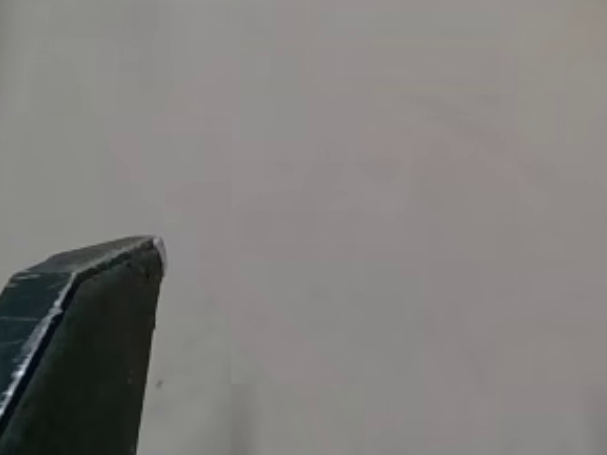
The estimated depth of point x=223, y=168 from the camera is 202 mm.
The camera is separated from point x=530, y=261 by 197 mm.
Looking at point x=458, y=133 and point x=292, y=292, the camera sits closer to point x=292, y=292.
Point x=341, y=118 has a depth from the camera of 218 mm.
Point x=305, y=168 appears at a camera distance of 206 mm.
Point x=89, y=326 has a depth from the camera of 78 mm.
